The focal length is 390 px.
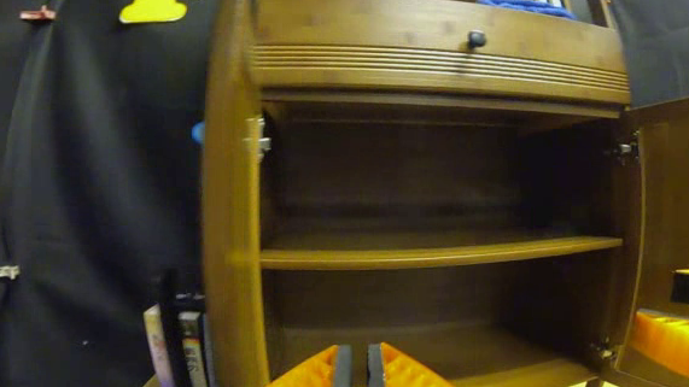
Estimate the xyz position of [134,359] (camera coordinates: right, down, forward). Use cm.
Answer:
(-54.9, 50.7, 82.1)

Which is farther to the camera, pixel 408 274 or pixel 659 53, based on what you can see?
pixel 659 53

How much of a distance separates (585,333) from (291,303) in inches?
23.79

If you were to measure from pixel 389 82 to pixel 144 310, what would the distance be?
0.832 metres

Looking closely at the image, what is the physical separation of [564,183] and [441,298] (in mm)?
399

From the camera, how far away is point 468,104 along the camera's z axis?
0.467m

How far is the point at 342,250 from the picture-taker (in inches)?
20.22

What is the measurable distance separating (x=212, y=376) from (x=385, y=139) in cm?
62.6

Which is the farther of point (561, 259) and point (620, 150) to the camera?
point (561, 259)

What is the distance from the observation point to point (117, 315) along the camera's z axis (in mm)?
808

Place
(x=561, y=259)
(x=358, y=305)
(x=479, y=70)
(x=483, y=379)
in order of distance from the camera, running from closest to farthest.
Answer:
(x=479, y=70), (x=483, y=379), (x=561, y=259), (x=358, y=305)

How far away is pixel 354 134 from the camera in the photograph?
78.8 centimetres

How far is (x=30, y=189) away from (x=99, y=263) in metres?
0.269

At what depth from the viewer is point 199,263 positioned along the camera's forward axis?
0.867 m

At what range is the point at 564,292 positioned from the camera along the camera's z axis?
2.142 feet

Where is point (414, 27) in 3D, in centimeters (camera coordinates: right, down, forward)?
(9.0, -24.4, 45.2)

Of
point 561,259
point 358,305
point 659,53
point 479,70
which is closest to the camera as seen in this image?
point 479,70

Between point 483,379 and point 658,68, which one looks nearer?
point 483,379

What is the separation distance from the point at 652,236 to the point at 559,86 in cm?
28.4

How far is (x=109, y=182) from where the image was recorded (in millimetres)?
795

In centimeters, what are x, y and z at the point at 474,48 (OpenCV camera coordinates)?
(17.3, -21.5, 45.6)

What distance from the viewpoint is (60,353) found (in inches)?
28.46

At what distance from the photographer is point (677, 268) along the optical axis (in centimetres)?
38.3
